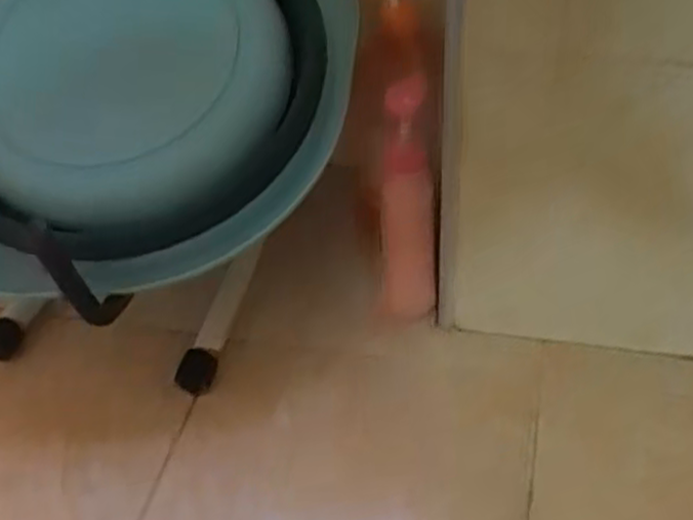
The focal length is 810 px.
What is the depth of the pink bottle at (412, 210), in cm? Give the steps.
Opposite edges: (405, 77), (409, 319)
Physical span ~ 21.4 cm
Span in the image = sqrt((409 - 405)**2 + (319 - 77)**2) = 242 px
Depth = focal length * physical span / span in the image = 810 * 21.4 / 242 = 71.6 cm
